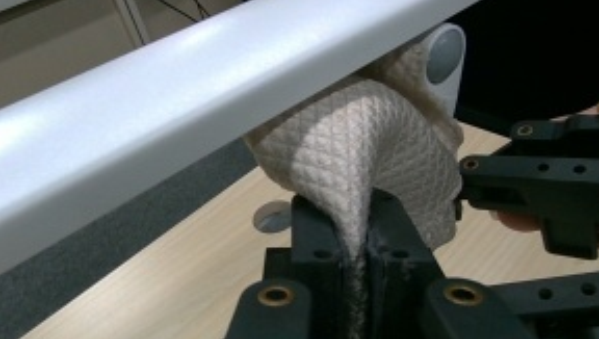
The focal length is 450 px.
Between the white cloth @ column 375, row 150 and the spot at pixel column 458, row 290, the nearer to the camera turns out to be the spot at pixel column 458, row 290.
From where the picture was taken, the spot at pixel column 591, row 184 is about 13.4 cm away.
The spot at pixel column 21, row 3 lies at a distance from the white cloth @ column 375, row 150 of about 149.1 cm.
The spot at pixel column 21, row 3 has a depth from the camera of 127.4 cm.
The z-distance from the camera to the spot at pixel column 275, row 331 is 6.0 cm.
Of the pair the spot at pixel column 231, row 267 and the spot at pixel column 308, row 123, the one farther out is the spot at pixel column 231, row 267.
